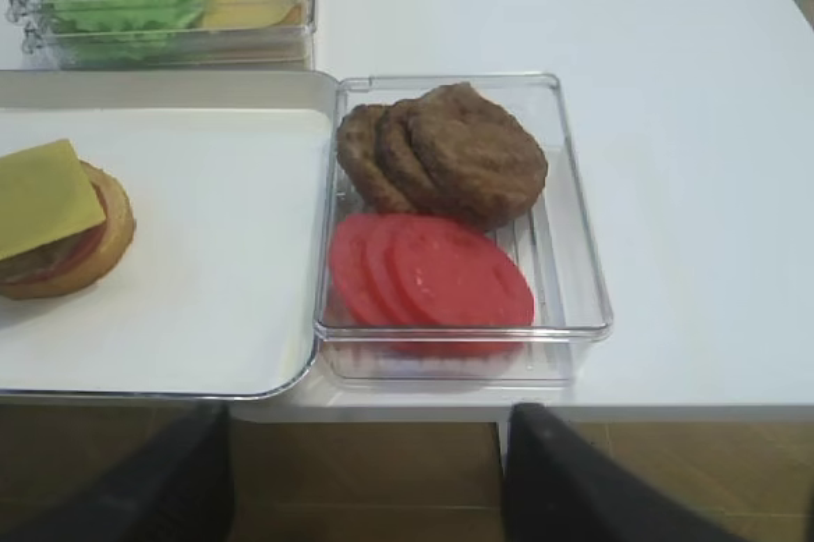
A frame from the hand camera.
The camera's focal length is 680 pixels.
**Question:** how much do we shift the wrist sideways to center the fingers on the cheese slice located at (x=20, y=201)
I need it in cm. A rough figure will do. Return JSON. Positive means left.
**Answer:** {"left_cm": 18}

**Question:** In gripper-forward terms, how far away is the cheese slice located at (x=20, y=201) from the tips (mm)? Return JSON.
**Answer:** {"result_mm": 257}

